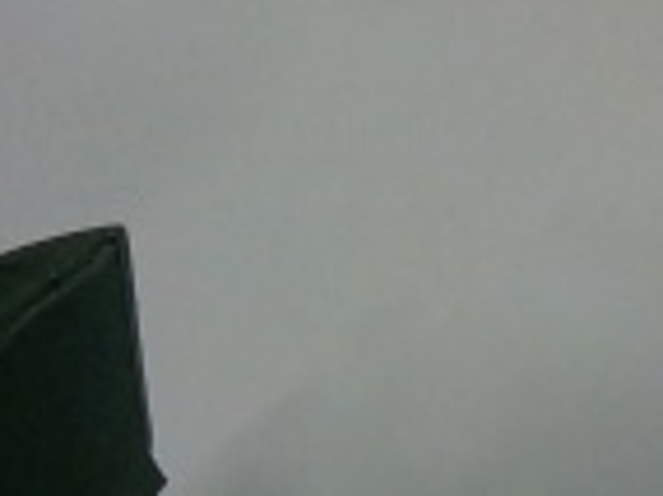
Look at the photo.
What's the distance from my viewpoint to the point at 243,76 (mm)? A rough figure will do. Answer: 233 mm
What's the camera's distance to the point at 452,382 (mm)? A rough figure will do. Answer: 168 mm
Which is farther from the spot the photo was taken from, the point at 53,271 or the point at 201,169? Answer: the point at 201,169
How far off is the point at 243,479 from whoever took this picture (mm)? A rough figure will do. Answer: 165 mm
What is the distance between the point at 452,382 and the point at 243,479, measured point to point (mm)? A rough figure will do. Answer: 36 mm
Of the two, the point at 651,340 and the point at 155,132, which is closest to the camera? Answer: the point at 651,340
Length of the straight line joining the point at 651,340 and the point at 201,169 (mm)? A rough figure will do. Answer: 99 mm
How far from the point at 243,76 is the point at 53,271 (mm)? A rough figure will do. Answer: 154 mm
